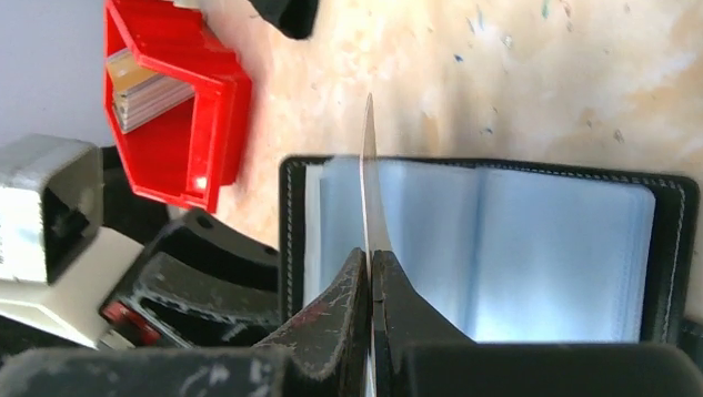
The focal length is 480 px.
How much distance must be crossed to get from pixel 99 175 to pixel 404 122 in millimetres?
133

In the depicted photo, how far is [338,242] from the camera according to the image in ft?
0.619

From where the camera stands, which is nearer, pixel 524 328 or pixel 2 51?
pixel 524 328

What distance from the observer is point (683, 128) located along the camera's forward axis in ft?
0.424

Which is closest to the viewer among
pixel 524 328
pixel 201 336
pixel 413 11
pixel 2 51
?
pixel 524 328

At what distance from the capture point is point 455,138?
0.672 ft

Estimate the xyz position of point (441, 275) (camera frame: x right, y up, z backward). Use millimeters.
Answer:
(34, -29, -176)

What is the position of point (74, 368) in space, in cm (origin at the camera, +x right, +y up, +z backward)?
(-1.9, -1.2, -3.4)

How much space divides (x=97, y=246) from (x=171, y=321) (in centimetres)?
4.8

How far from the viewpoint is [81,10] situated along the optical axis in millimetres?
792

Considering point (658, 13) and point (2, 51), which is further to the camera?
point (2, 51)

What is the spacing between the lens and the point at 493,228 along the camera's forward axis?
168mm

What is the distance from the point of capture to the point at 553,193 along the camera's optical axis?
153 mm

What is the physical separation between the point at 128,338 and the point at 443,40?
0.169 meters

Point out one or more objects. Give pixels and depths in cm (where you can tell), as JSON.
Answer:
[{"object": "tan credit card", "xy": [369, 166]}, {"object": "card holder", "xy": [539, 255], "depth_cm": 15.6}, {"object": "red bin", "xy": [194, 134], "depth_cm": 37.6}]

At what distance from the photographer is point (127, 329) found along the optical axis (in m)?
0.173

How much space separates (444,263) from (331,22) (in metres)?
0.167

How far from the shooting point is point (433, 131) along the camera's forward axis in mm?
216
